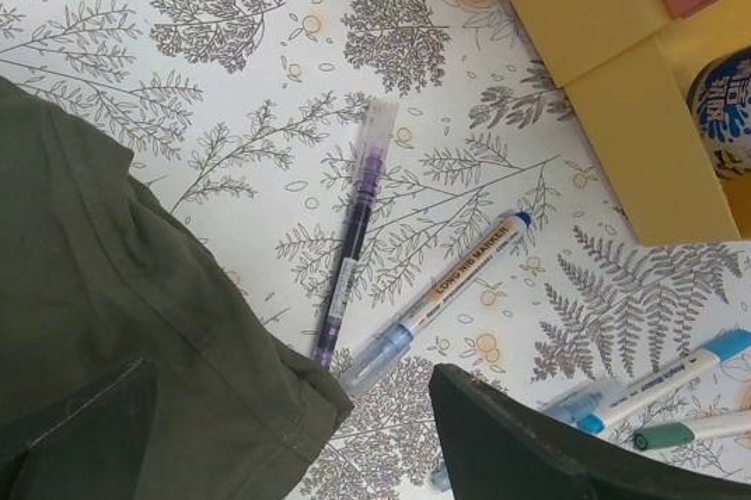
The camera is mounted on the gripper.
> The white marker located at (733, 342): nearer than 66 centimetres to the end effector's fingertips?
Yes.
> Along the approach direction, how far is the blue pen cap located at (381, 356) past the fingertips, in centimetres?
7.4 centimetres.
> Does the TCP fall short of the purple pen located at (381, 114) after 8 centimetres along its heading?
Yes.
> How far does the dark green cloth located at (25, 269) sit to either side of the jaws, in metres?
Left 0.108 metres.
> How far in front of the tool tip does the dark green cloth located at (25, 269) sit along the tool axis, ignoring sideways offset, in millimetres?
70 millimetres.
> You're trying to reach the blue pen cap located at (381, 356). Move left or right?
Right.
